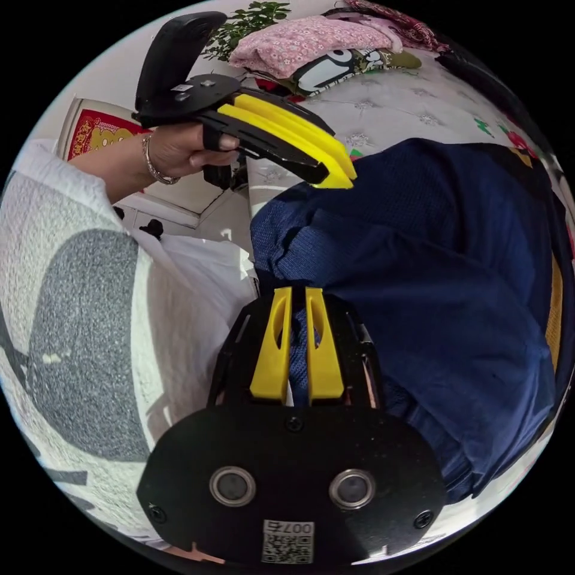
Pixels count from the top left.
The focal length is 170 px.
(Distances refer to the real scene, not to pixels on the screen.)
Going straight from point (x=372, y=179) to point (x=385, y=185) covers 1.6 centimetres.
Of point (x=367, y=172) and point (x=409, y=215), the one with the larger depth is point (x=367, y=172).
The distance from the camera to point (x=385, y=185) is 12.2 centimetres.
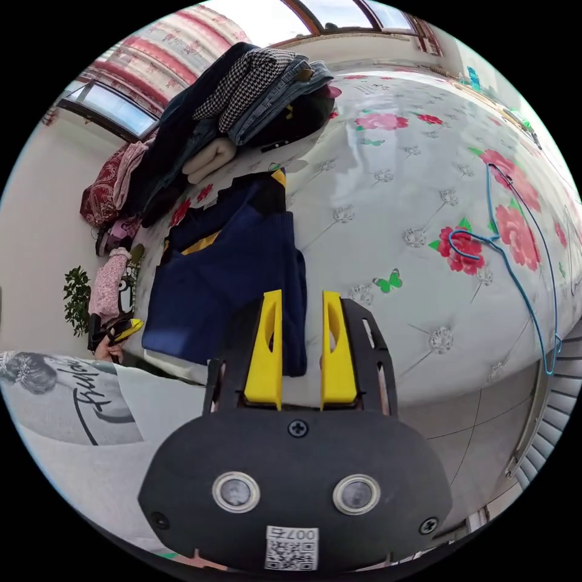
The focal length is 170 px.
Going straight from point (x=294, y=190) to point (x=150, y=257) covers 67.4 centimetres.
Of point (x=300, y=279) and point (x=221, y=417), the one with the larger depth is point (x=300, y=279).
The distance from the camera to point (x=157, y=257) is 52.4 centimetres.
